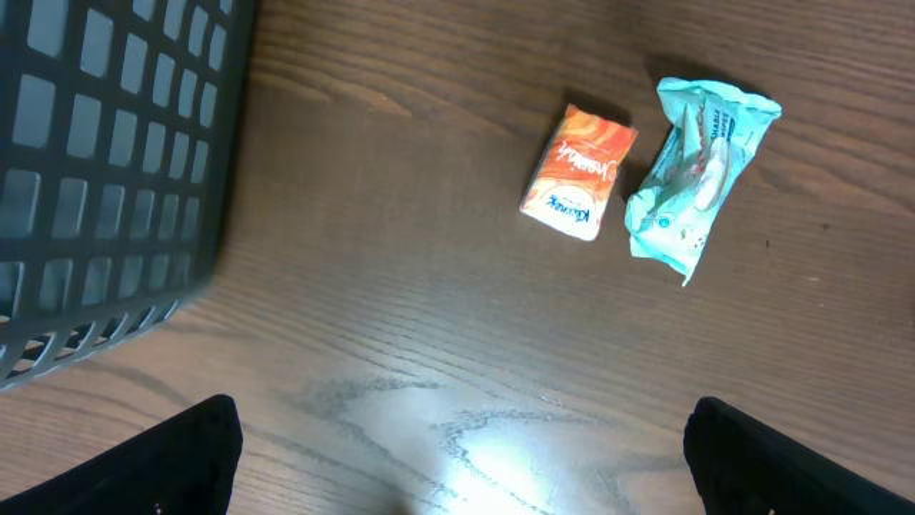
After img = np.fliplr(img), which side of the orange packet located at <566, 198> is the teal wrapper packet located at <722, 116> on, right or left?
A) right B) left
B
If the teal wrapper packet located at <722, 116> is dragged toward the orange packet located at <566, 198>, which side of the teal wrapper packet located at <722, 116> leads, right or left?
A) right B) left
B
